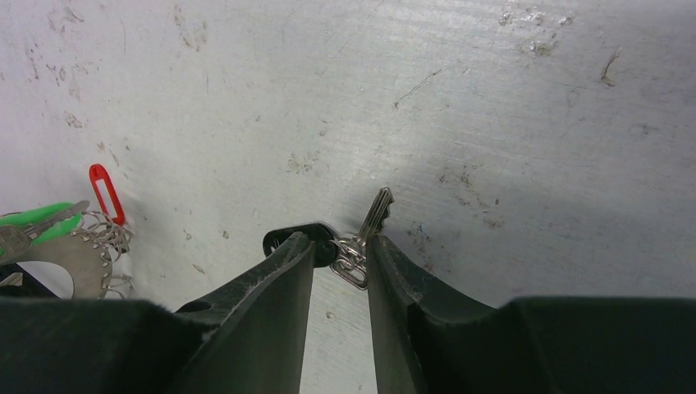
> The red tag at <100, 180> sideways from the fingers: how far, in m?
Left 0.18 meters
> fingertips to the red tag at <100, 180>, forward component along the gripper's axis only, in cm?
10 centimeters
